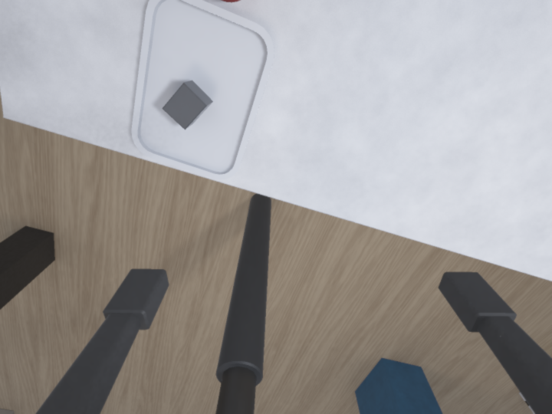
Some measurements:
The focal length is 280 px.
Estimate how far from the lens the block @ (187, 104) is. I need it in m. 0.293 m
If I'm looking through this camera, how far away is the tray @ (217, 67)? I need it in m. 0.308 m
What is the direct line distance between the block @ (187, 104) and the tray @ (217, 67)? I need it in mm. 55 mm
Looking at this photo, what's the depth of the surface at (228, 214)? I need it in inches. 47.9 in
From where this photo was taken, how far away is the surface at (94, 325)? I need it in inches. 61.0 in
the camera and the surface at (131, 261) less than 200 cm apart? Yes
